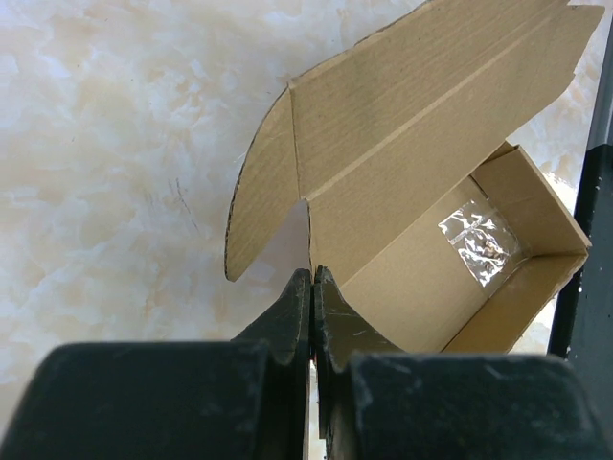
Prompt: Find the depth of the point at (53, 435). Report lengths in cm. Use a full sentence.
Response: Measured from the camera, the point at (53, 435) is 3.0 cm away.

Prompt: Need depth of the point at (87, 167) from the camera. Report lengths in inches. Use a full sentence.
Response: The point at (87, 167) sits 8.7 in from the camera.

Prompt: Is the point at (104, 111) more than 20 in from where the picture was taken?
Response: no

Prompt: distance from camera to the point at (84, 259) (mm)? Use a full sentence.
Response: The z-distance from the camera to the point at (84, 259) is 213 mm.

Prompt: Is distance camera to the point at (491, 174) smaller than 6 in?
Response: no

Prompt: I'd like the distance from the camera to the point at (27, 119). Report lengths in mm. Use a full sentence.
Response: The estimated depth of the point at (27, 119) from the camera is 214 mm.

